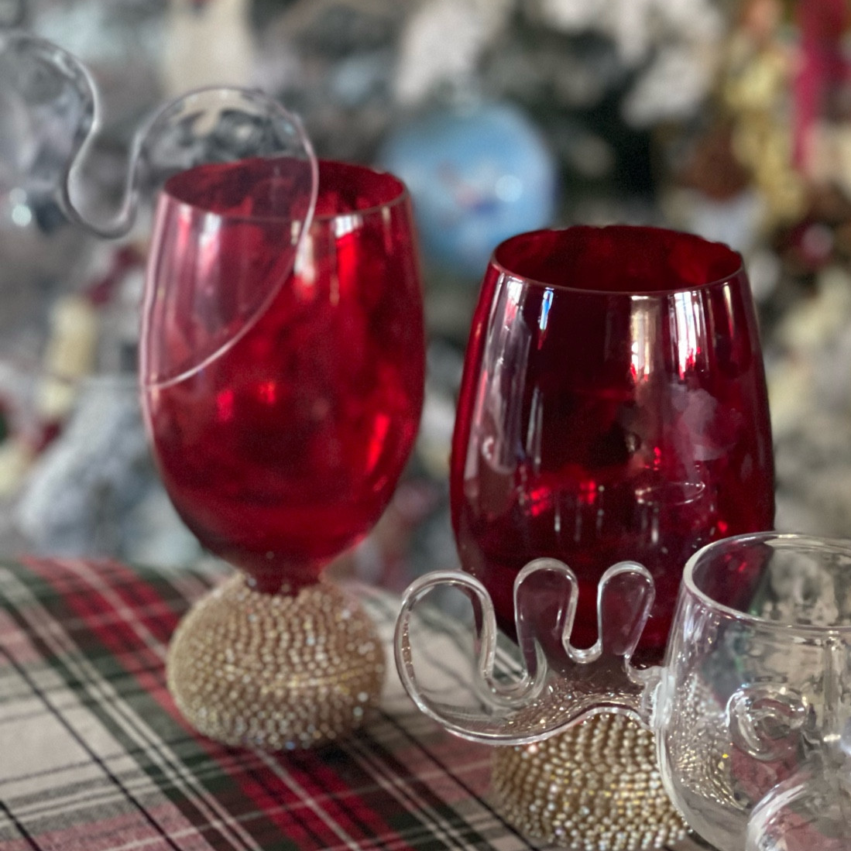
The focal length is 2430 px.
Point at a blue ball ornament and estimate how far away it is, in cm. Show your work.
Position in the image: (472, 180)
Edges: (435, 111), (504, 238)
Size in pixels = √((504 − 435)² + (238 − 111)²) = 145 px
Actual size ≈ 6.9 cm
Distance from the camera = focal length × actual size ÷ size in pixels = 2430 × 6.9 ÷ 145 = 115.6 cm
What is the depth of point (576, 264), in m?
0.689
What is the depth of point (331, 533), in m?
0.696
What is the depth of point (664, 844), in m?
0.666
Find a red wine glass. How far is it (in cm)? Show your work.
Position in the image: (276, 416)
Edges: (237, 113), (286, 746)
Size in pixels = √((286 − 237)² + (746 − 113)²) = 635 px
Actual size ≈ 17.9 cm
Distance from the camera = focal length × actual size ÷ size in pixels = 2430 × 17.9 ÷ 635 = 68.5 cm
